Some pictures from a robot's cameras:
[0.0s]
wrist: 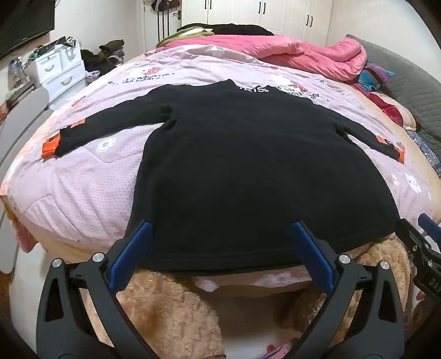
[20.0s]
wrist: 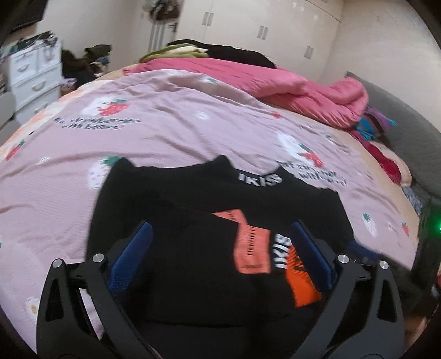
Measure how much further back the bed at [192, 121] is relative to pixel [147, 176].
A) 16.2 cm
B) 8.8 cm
A
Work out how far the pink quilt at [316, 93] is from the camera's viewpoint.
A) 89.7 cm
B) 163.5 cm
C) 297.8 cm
A
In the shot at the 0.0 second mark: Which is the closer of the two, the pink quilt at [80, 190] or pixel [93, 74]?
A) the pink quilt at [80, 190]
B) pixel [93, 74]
A
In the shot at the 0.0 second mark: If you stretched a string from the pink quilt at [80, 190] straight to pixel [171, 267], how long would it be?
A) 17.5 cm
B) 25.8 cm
A
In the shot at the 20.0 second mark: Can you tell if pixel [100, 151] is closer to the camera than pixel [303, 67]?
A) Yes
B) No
A
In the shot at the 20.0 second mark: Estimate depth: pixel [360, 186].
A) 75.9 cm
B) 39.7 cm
B
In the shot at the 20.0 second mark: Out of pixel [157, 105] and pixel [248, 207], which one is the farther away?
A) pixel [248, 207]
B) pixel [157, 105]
B
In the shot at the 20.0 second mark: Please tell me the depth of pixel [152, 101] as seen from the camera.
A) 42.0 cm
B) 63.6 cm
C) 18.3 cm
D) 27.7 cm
A
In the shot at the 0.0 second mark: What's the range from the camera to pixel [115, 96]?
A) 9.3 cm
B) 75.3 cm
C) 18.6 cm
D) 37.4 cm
D
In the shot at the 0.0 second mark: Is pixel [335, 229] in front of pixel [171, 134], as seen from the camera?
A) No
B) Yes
B
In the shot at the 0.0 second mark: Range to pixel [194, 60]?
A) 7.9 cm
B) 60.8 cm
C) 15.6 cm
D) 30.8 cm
B
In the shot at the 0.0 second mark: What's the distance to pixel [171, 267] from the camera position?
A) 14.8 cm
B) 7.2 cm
A
